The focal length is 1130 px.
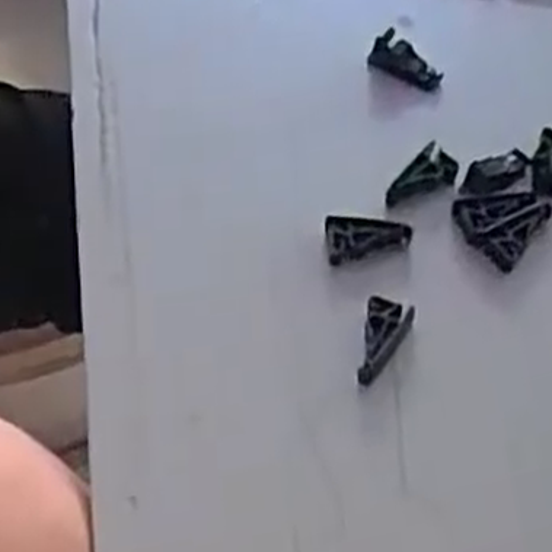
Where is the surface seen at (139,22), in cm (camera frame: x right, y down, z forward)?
(-5.6, -10.3, 45.9)

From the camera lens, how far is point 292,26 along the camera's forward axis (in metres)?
0.455

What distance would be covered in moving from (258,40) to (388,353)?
155 mm

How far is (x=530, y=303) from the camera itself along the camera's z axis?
1.251 feet

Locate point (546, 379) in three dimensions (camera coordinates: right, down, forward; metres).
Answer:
(0.088, 0.034, 0.364)

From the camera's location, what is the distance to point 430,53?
44.4 centimetres

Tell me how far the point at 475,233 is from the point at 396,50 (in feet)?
0.288

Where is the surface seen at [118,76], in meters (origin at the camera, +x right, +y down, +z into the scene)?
(-0.061, -0.078, 0.442)

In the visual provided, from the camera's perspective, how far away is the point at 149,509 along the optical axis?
0.341 metres

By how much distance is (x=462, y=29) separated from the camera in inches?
17.82

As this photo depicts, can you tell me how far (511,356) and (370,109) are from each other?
11.5 cm

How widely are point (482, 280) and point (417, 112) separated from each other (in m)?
0.079

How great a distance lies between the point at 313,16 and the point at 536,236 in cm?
13.6

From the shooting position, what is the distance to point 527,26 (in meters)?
0.455

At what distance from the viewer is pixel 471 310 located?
0.378 meters

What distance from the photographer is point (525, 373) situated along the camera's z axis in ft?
1.197

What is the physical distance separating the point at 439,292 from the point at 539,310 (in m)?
0.035

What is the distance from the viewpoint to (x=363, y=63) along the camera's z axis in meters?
0.442
